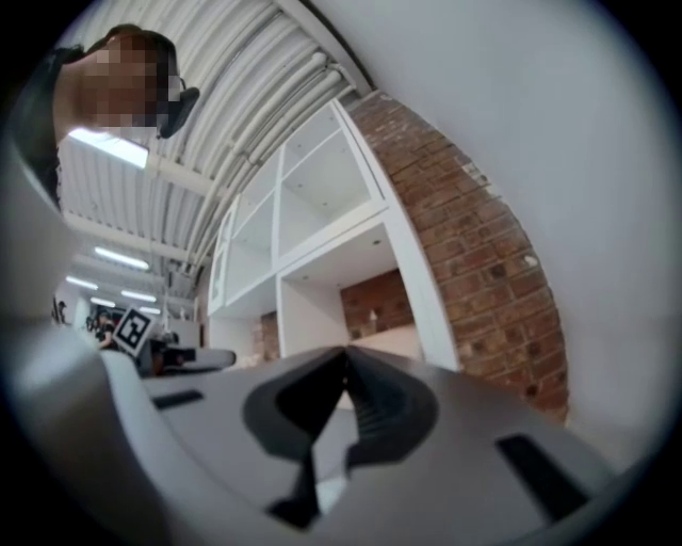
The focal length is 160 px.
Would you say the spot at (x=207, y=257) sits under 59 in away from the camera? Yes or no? no
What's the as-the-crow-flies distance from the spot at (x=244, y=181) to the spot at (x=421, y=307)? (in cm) The distance is about 184.1 cm.
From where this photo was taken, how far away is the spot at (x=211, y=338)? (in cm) Approximately 66.4 cm.
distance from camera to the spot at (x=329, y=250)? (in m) Maybe 0.273 m.
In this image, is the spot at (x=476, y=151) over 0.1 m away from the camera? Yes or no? yes
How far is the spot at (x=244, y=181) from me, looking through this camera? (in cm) I'd say 134.0 cm.
